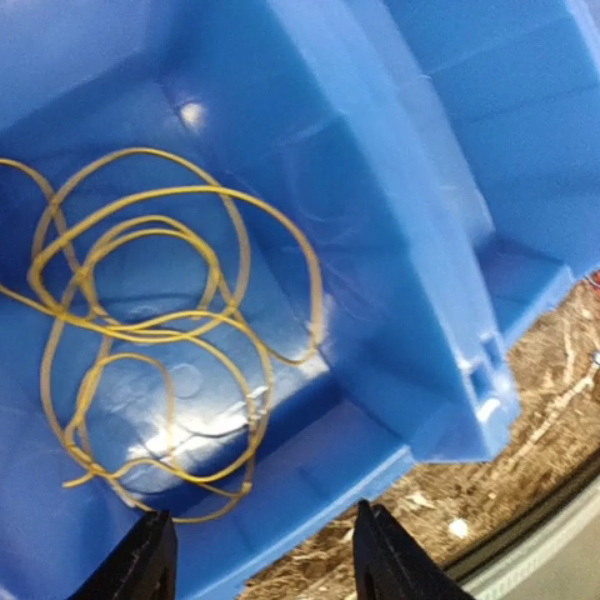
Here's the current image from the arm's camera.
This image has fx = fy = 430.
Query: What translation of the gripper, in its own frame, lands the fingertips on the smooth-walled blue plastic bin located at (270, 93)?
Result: right 0.1 centimetres, up 9.5 centimetres, forward 5.9 centimetres
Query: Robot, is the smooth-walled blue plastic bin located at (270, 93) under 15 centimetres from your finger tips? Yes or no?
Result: yes
